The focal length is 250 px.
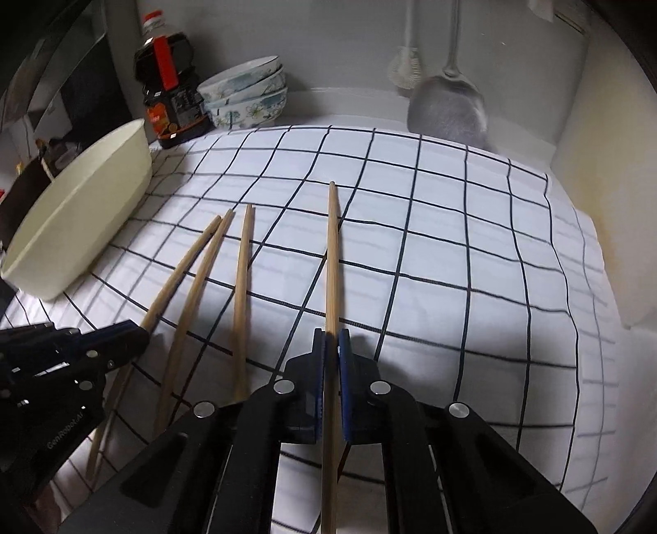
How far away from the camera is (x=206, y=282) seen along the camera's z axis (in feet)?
0.52

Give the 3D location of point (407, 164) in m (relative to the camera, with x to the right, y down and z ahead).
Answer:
(0.070, -0.106, 0.207)

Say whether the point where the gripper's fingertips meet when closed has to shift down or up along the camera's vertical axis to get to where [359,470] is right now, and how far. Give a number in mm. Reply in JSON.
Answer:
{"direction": "down", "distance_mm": 53}

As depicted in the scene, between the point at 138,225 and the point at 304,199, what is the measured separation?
17.7 centimetres

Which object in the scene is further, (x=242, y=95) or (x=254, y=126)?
(x=254, y=126)

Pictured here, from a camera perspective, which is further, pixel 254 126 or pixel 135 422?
pixel 254 126

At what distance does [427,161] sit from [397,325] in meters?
0.16

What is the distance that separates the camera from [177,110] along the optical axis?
0.27m

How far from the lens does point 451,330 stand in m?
0.13

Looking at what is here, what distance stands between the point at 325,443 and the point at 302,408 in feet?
0.16

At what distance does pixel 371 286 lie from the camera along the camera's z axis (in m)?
0.15

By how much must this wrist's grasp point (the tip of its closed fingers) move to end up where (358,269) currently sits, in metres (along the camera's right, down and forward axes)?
(0.017, -0.043, 0.028)

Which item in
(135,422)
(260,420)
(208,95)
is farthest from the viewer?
(208,95)

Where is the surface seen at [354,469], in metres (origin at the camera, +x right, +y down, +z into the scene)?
(0.012, 0.089, 0.094)

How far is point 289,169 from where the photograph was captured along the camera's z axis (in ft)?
0.73

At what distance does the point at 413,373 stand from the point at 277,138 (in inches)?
9.95

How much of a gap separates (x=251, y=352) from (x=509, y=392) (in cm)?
14.7

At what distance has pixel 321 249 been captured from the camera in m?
0.17

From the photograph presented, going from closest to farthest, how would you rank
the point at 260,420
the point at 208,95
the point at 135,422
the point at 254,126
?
the point at 260,420, the point at 135,422, the point at 208,95, the point at 254,126

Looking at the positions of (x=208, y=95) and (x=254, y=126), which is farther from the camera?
(x=254, y=126)

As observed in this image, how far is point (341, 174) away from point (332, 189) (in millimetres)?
24

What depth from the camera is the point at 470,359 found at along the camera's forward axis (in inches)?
4.68

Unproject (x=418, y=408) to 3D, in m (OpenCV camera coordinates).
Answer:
(0.026, 0.038, 0.065)

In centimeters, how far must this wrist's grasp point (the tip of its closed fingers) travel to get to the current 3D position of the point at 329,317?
1.8

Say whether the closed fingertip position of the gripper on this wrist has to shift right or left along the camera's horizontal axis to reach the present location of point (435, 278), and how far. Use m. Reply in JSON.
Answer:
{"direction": "right", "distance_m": 0.065}

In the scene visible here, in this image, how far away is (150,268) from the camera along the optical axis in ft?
0.55

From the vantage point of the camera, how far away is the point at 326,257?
163 mm
